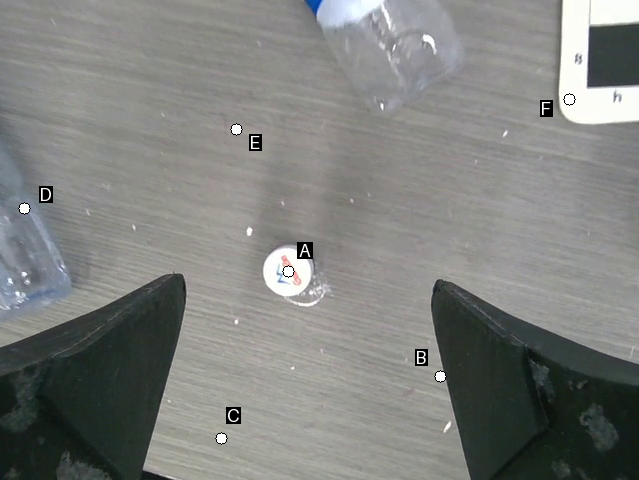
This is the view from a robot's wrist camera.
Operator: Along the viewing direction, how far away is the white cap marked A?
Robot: 274 mm
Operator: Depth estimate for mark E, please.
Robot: 281 mm
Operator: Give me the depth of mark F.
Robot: 261 mm
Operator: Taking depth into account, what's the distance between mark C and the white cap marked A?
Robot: 134 mm
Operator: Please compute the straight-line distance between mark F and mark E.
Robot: 207 mm
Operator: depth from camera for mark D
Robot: 264 mm
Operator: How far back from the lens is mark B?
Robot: 287 mm
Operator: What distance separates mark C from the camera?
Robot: 303 mm
